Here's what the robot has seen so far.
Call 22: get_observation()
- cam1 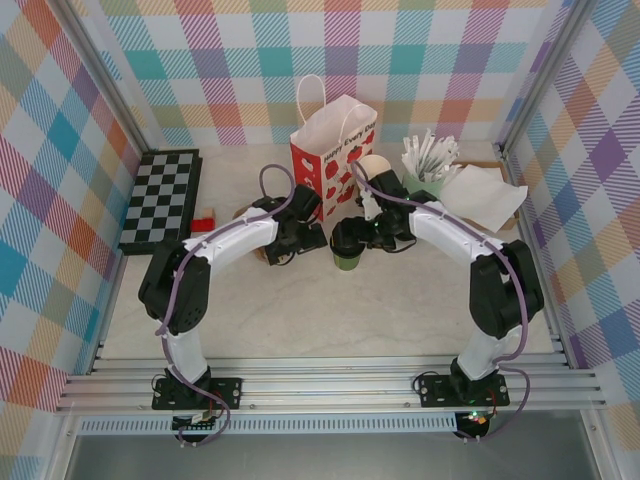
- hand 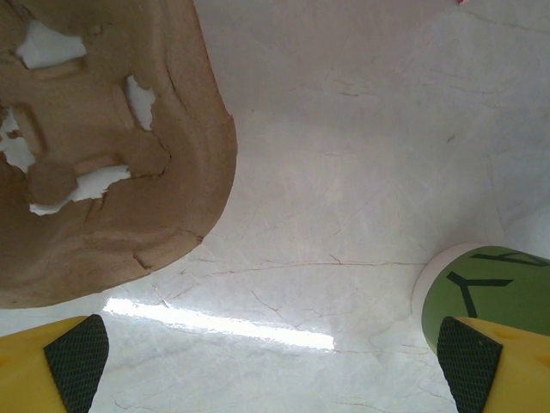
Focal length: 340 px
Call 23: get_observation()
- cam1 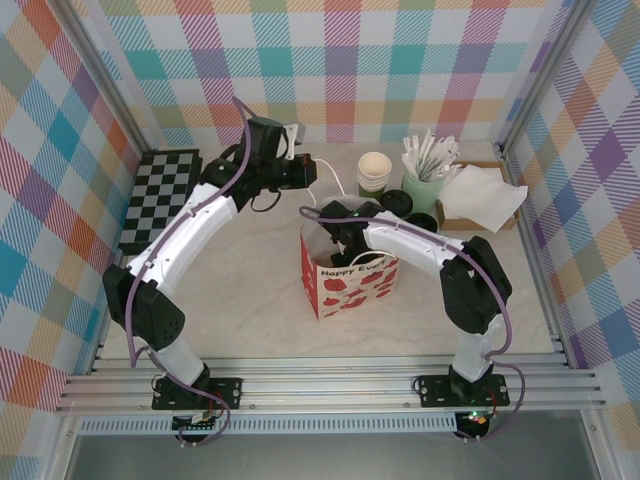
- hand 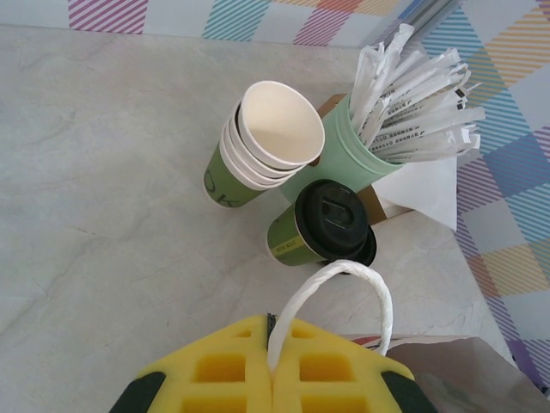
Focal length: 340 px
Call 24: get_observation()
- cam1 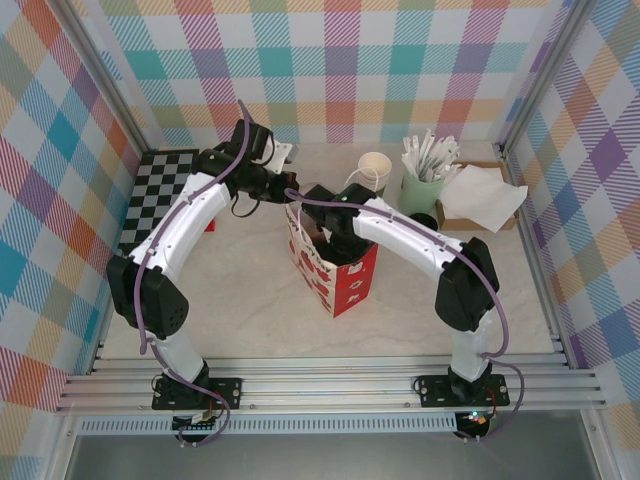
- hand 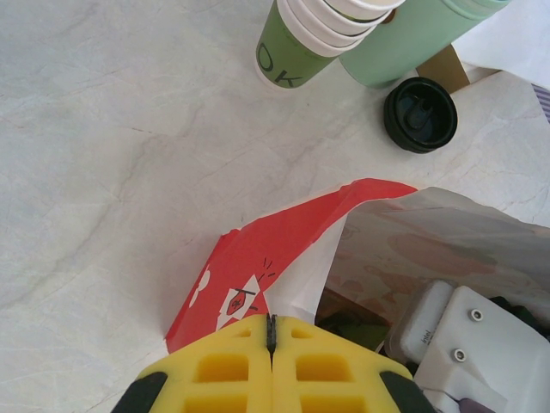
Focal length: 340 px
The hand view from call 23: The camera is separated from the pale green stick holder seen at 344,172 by thirty-nine centimetres.
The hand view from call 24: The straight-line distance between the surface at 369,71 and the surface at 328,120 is eight centimetres.
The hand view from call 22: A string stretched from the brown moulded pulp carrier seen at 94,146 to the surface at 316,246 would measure eleven centimetres.
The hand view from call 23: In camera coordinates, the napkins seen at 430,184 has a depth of fifty-five centimetres.
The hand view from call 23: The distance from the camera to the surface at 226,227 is forty-two centimetres.
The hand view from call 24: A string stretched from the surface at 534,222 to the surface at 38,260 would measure sixty-two centimetres.
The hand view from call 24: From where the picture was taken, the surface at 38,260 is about twenty-seven centimetres away.
